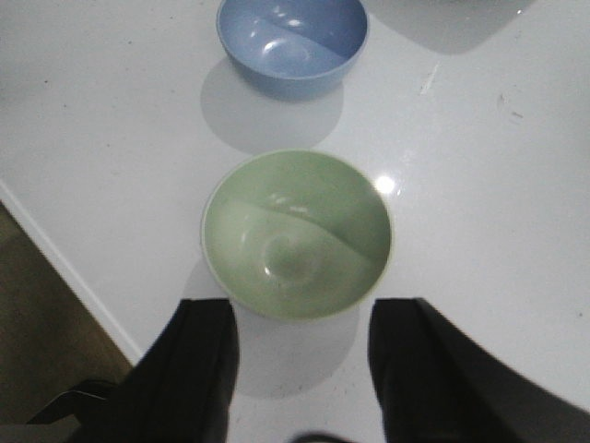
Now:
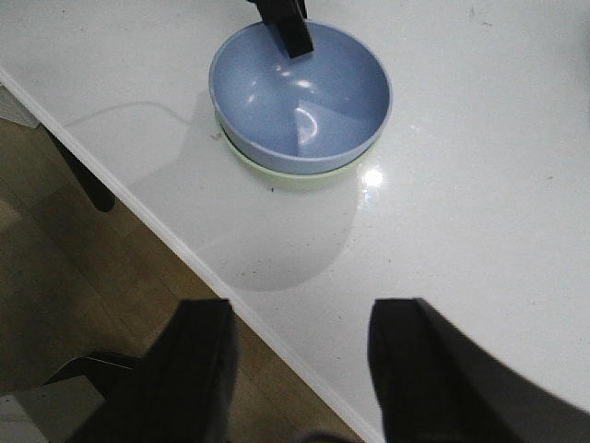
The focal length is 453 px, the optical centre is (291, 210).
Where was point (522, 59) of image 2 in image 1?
[553, 160]
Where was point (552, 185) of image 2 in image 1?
[580, 324]
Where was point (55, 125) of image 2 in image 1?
[31, 222]
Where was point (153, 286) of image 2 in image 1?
hidden
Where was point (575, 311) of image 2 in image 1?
out of view
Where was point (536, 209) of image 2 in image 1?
[560, 355]
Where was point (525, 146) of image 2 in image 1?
[551, 272]
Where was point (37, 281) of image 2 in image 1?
[34, 301]
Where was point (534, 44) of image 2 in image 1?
[568, 142]
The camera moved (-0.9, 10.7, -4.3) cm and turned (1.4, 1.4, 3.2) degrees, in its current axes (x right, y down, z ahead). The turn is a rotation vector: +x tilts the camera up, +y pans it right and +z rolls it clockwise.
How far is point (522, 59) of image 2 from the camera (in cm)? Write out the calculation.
Same point in image 1: (553, 160)
Lens distortion: small
With the camera's turn undone = (553, 160) rotated by (-1.4, -1.4, -3.2) degrees = (535, 158)
Disparity in y = 158 - 59 = 99 px
Pixels from centre = 158 - 210 = -52 px
Depth = (focal length * move down - pixels from centre * move ahead) / disparity = (453 * 10.7 - (-52) * (-4.3)) / 99 = (4847.1 - 223.6) / 99 = 4623.5 / 99 = 46.7 cm
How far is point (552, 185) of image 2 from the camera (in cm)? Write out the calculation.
Same point in image 1: (580, 324)
Lens distortion: small
With the camera's turn undone = (580, 324) rotated by (-1.4, -1.4, -3.2) degrees = (572, 318)
Disparity in y = 318 - 185 = 133 px
Pixels from centre = 318 - 210 = 108 px
Depth = (focal length * move down - pixels from centre * move ahead) / disparity = (453 * 10.7 - 108 * (-4.3)) / 133 = (4847.1 - (-464.4)) / 133 = 5311.5 / 133 = 39.9 cm
